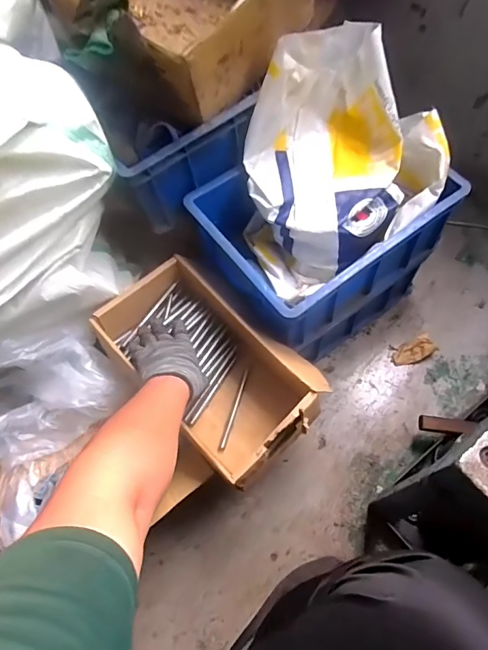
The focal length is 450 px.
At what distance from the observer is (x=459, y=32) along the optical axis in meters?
0.980

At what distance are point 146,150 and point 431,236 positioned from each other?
508 mm

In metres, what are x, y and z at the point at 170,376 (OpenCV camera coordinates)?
(-0.099, 0.073, 0.611)

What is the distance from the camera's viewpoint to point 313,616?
386mm

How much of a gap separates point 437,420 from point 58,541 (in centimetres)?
68.6

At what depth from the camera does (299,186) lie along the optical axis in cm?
79.4

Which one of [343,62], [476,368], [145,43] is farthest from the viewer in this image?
[476,368]

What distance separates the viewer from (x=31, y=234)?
638 millimetres

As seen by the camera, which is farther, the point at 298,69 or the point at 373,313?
the point at 373,313

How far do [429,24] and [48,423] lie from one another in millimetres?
1118

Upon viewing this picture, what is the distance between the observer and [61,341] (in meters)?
0.749

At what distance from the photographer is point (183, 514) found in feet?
2.652

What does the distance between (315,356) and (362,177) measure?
34.1 cm

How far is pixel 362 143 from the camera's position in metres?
0.828

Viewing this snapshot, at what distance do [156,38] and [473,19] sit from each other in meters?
0.632

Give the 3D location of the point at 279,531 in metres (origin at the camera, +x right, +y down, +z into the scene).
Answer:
(0.065, 0.383, 0.788)

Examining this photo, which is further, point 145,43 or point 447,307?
point 447,307

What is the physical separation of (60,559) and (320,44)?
0.771 metres

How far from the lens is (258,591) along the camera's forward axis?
0.746 metres

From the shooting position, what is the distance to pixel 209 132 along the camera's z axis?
73.6 centimetres

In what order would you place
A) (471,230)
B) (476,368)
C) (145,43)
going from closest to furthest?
(145,43) < (476,368) < (471,230)

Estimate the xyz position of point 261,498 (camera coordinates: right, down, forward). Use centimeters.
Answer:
(3.3, 33.0, 81.5)

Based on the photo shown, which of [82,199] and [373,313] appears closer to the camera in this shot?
[82,199]
